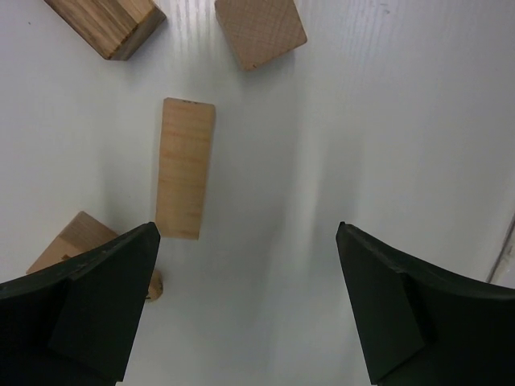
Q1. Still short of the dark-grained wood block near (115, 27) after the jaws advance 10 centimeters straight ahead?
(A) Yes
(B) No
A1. B

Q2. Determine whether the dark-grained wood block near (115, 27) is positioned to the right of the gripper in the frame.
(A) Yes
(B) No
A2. B

